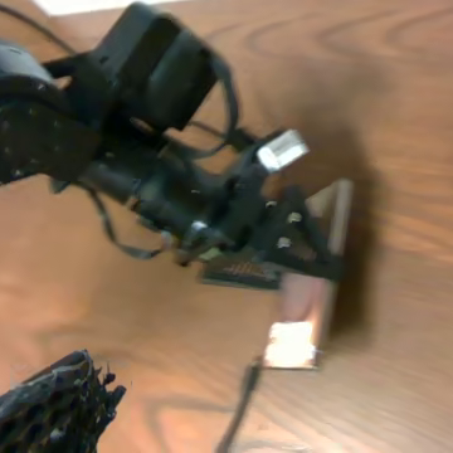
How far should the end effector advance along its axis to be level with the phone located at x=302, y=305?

About 193 mm along the axis.

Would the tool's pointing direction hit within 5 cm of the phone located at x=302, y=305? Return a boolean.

false

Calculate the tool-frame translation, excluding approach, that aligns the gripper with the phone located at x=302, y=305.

The gripper should go 10 mm right and 119 mm down.

